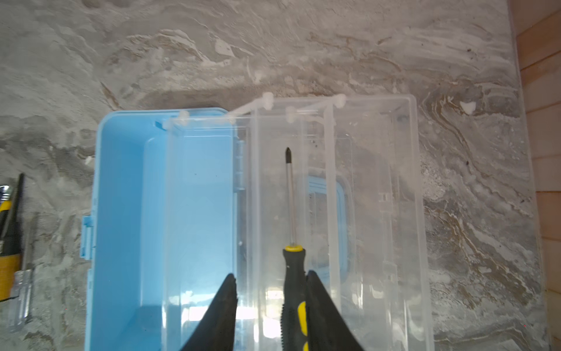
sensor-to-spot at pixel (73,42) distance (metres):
0.308
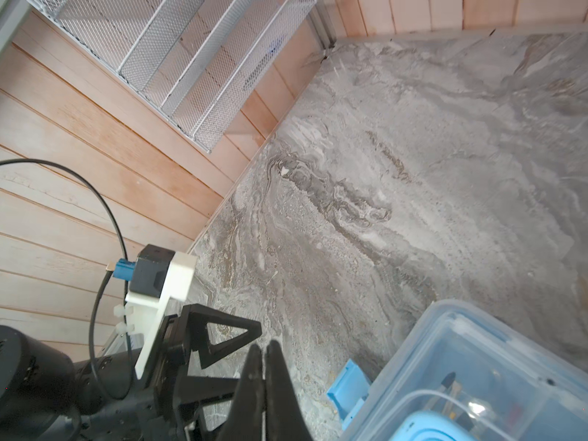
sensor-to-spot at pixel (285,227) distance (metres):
0.454
